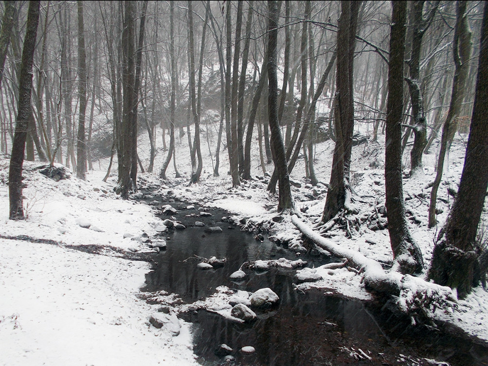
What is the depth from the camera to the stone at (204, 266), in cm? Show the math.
Edge pixels: (197, 264), (212, 268)
Actual size parallel to the image plane: about 35.9 cm
Apparent size = sqrt((212 - 197)^2 + (268 - 264)^2) = 16 px
Focal length: about 280 px
Depth = focal length * actual size / apparent size = 280 * 35.9 / 16 = 628.2 cm
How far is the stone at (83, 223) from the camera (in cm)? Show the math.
Edge pixels: (76, 221), (91, 224)
Actual size parallel to the image plane: about 37.4 cm
Apparent size = sqrt((91 - 76)^2 + (224 - 221)^2) = 15 px
Depth = focal length * actual size / apparent size = 280 * 37.4 / 15 = 698.1 cm
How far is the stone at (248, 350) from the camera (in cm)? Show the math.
Edge pixels: (240, 351), (255, 349)
Actual size parallel to the image plane: about 19.7 cm
Apparent size = sqrt((255 - 240)^2 + (351 - 349)^2) = 15 px
Depth = focal length * actual size / apparent size = 280 * 19.7 / 15 = 367.7 cm
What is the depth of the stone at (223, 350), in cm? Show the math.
Edge pixels: (214, 353), (233, 349)
Actual size parallel to the image plane: about 23.7 cm
Apparent size = sqrt((233 - 214)^2 + (353 - 349)^2) = 19 px
Depth = focal length * actual size / apparent size = 280 * 23.7 / 19 = 349.3 cm
